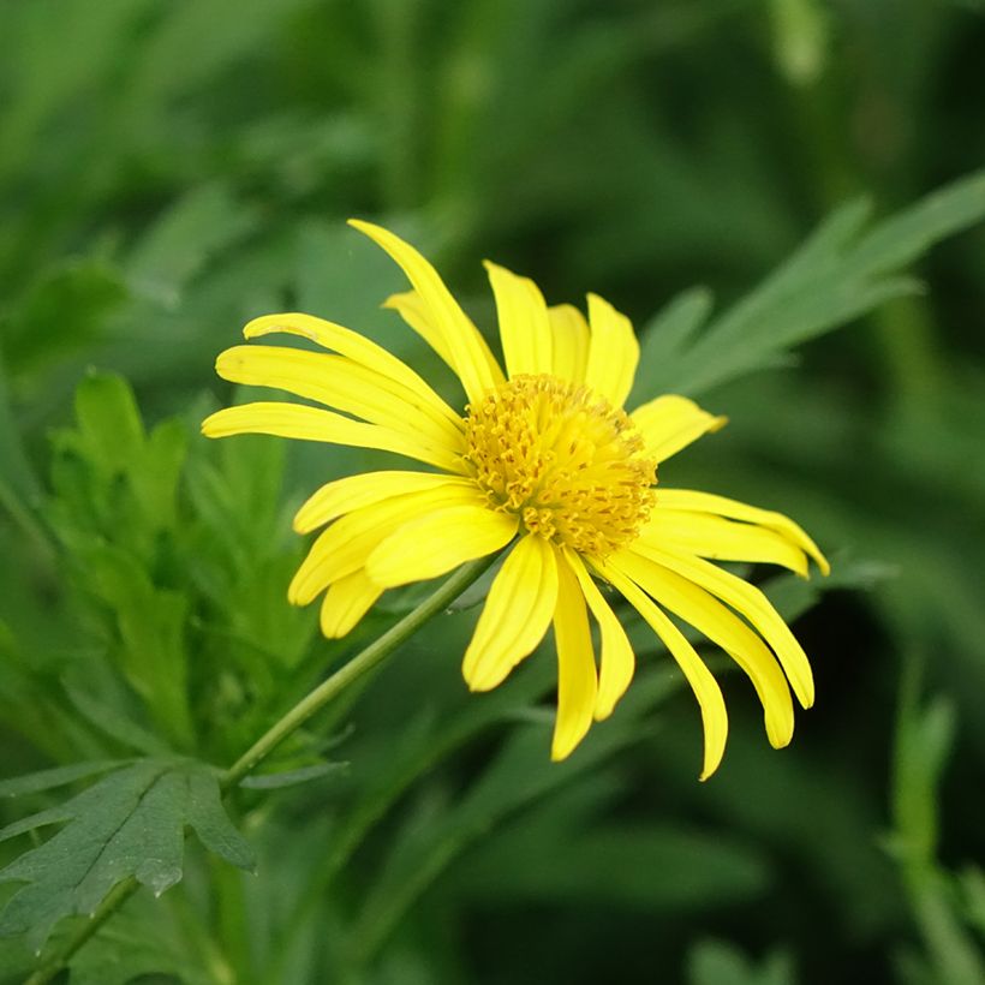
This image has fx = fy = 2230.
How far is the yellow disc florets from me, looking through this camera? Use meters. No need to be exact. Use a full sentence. The distance between the lens and the yellow disc florets is 0.19 meters.
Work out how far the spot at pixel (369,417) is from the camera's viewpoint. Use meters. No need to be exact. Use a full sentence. Relative to the camera, the spot at pixel (369,417) sits at a depth of 0.18 meters.
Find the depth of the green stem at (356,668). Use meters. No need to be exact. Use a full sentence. The scene depth at the green stem at (356,668) is 0.17 meters.
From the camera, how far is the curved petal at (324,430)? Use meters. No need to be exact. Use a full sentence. The curved petal at (324,430) lies at roughly 0.17 meters from the camera.
